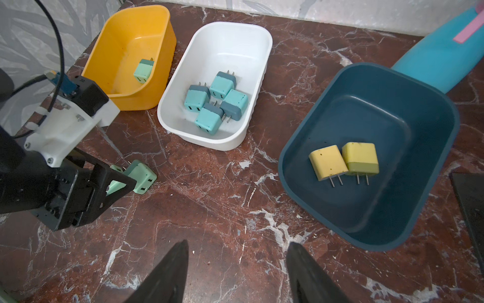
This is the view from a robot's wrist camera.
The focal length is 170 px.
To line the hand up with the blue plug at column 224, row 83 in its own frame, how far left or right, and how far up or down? The sideways and vertical offset from the gripper's axis to the blue plug at column 224, row 83 is 1.1 inches to the left and 2.0 inches up.
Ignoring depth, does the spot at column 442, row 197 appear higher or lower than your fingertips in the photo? The spot at column 442, row 197 is higher in the photo.
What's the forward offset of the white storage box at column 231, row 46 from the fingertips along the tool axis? Still 15.1 inches.
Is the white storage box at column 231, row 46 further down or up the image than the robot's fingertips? In the image, the white storage box at column 231, row 46 appears further up.
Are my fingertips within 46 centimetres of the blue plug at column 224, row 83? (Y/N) Y
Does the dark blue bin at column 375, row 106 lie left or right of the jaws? Right, I think.
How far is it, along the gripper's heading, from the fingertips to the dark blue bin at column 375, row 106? That'd be 9.8 inches.
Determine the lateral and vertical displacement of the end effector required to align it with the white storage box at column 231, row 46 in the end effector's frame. To line the gripper up with the white storage box at column 231, row 46 in its own frame, it should move 0.6 inches to the left and 4.6 inches up.
